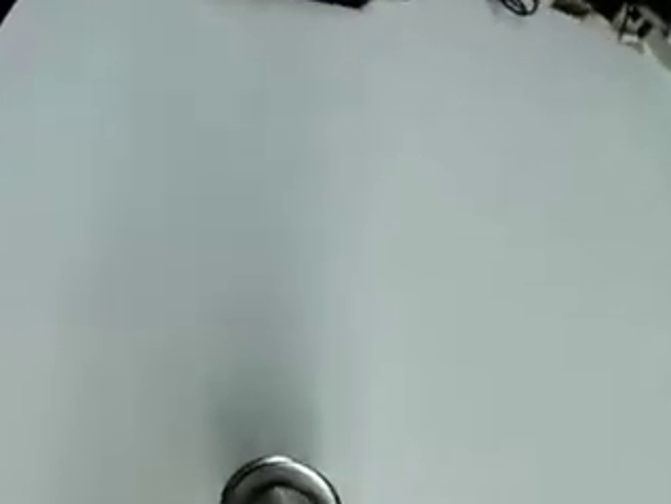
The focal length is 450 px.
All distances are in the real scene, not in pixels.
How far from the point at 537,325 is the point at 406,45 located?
16.9cm

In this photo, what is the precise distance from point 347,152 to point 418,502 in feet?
0.485

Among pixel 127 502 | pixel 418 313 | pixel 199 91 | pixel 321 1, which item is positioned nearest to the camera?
pixel 127 502

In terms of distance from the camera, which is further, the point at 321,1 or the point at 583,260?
the point at 321,1

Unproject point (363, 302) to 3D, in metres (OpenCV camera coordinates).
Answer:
(0.011, 0.019, 0.170)

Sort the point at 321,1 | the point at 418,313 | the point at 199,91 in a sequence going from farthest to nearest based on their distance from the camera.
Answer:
the point at 321,1 → the point at 199,91 → the point at 418,313

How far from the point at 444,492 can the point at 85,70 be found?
258 mm

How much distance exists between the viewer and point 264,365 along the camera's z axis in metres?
0.153

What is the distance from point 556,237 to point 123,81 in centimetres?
22.7

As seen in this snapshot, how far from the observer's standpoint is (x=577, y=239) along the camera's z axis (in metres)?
0.210

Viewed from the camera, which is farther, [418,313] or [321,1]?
[321,1]

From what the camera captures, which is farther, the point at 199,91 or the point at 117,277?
the point at 199,91

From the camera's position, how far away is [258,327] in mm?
158

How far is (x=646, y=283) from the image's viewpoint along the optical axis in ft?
0.701

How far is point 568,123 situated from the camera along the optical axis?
24.9cm

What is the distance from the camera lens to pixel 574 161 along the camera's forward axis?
0.235 meters

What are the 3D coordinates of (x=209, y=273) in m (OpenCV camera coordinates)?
(-0.047, 0.007, 0.163)

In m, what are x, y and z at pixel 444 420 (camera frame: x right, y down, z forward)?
(0.043, 0.062, 0.158)

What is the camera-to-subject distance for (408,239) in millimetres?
186

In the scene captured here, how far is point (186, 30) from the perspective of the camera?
0.217 m

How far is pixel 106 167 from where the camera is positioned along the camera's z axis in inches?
6.83

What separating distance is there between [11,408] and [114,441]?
0.045 meters

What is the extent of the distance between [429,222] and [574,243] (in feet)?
0.281
